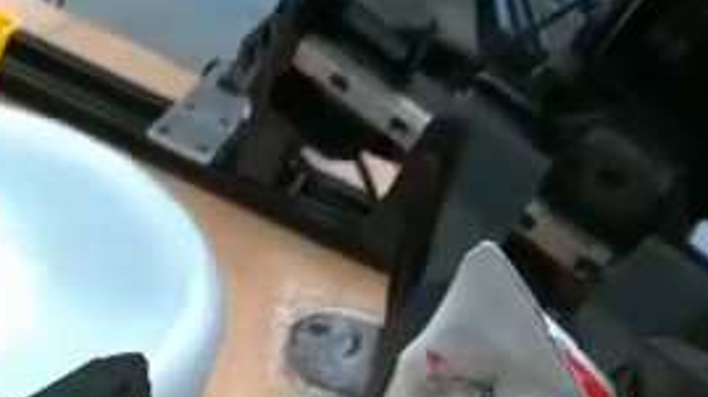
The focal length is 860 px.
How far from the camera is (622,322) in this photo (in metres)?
0.194

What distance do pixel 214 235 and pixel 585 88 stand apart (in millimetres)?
390

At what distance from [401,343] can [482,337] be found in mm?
79

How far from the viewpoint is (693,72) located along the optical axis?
195 millimetres

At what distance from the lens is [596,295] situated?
0.644 ft

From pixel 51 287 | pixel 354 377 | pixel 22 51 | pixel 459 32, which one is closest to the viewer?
pixel 51 287

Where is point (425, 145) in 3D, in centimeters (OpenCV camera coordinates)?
(1.7, -1.3, 20.8)

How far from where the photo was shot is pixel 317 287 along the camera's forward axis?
0.570 metres

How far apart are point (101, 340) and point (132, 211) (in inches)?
1.55

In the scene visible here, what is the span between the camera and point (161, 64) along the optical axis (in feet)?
2.477

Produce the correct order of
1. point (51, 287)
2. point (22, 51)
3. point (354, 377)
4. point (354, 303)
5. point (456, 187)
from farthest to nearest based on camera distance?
1. point (22, 51)
2. point (354, 303)
3. point (354, 377)
4. point (456, 187)
5. point (51, 287)

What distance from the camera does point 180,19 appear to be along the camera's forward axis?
114.73 inches

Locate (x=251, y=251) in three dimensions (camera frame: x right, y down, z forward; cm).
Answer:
(-7.0, 3.6, 57.4)

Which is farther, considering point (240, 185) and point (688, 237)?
point (240, 185)

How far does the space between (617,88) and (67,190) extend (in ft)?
0.436

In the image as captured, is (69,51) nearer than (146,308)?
No

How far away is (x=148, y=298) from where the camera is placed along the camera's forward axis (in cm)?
16.5

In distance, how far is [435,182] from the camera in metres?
0.206

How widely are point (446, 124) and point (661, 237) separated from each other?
0.199 ft

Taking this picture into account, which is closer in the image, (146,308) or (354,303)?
(146,308)

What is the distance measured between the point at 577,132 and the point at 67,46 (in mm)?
588

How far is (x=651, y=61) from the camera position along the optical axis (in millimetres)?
201

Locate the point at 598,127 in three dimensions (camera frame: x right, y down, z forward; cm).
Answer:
(5.9, -1.7, 21.2)
